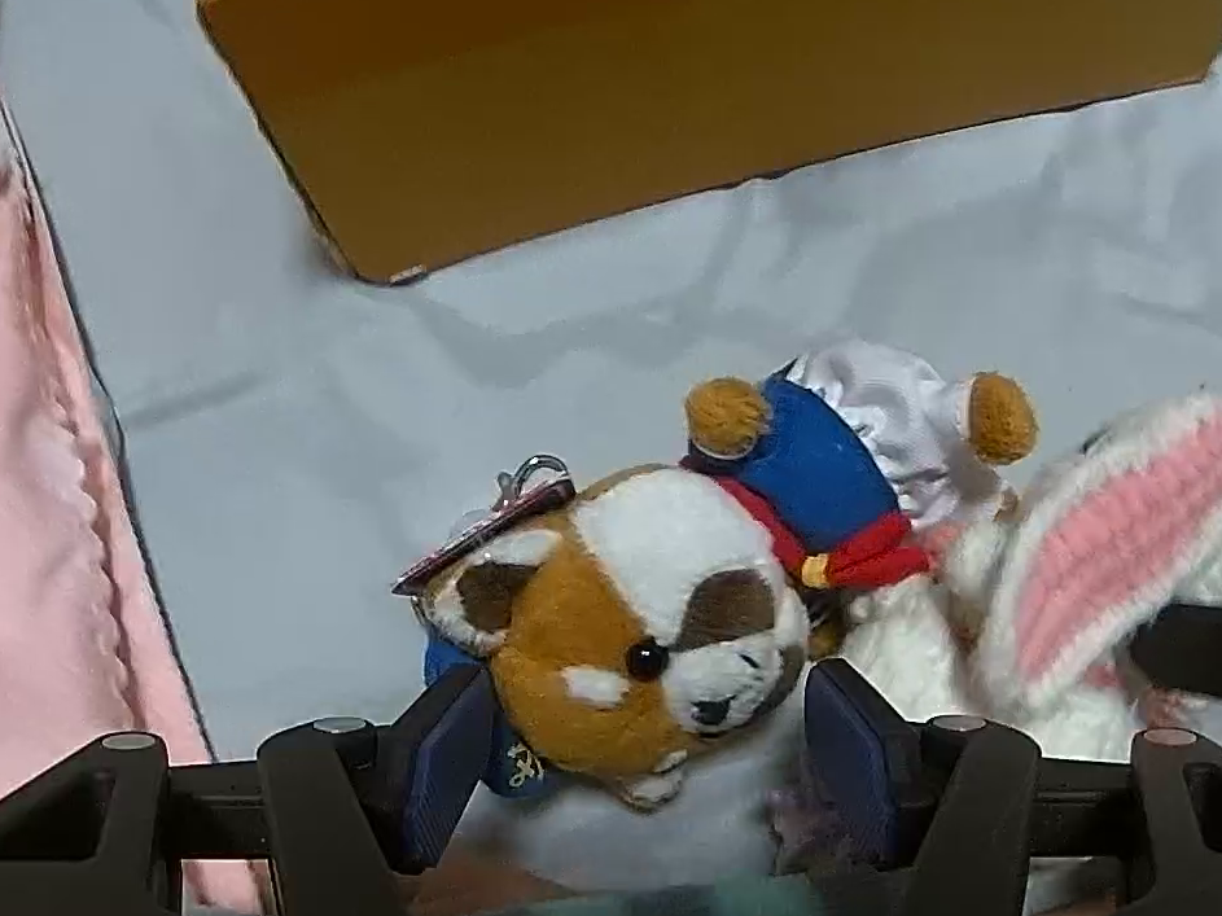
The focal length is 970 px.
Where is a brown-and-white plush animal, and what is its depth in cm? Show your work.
Pixel: (638, 626)
Edges: (511, 721), (760, 524)
Span in pixels = sqrt((760 - 511)^2 + (721 - 524)^2) = 318 px
True span: about 5.4 cm
Distance from the camera = focal length * true span / span in pixels = 970 * 5.4 / 318 = 16.5 cm
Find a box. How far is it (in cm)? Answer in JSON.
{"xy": [487, 58], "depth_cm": 20.0}
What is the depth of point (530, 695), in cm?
15.7
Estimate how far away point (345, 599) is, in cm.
22.7
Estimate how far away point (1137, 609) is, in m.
0.156
